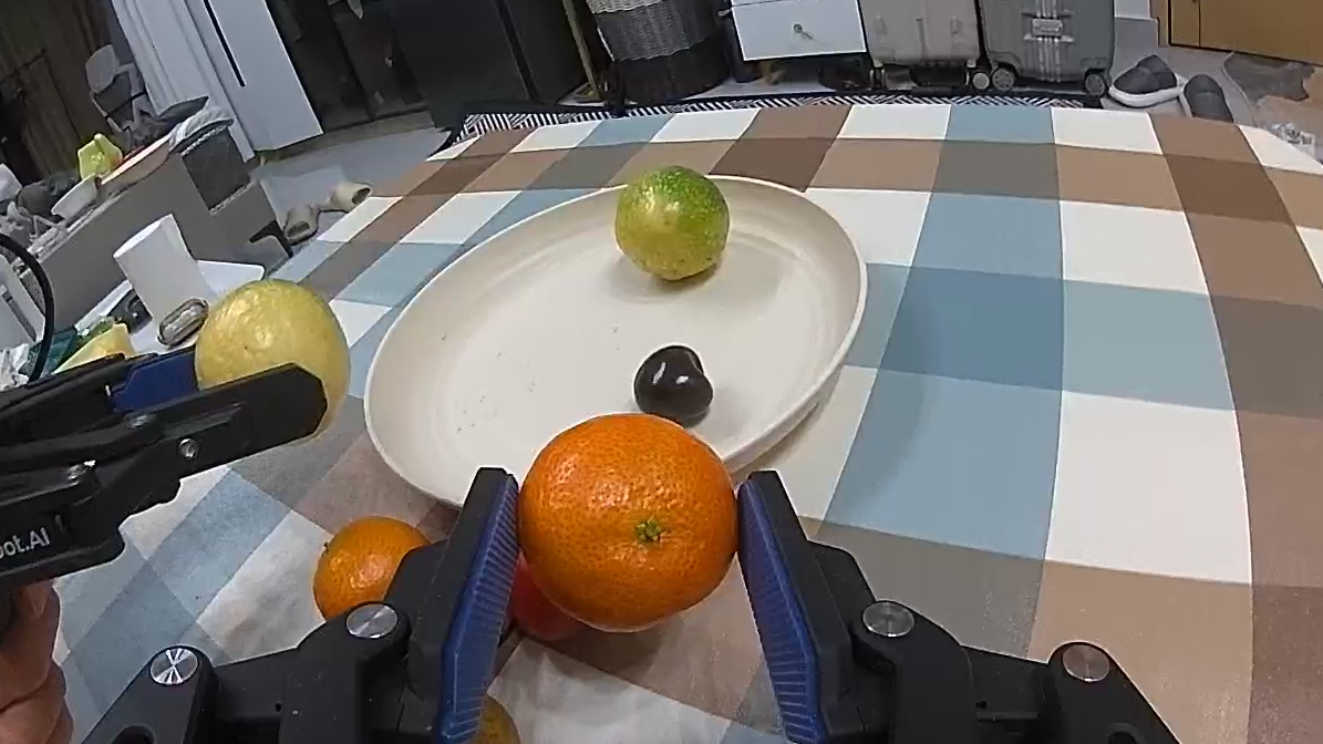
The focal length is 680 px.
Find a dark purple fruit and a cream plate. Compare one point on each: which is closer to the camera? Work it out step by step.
Dark purple fruit: at (671, 388), depth ≈ 22.5 cm
Cream plate: at (529, 337), depth ≈ 30.9 cm
Compare the depths: 22.5 < 30.9
Closer to the camera: dark purple fruit
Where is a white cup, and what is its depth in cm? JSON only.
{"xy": [154, 262], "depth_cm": 69.9}
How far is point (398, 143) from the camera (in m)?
2.66
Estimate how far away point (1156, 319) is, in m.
0.20
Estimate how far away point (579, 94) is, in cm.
229.5
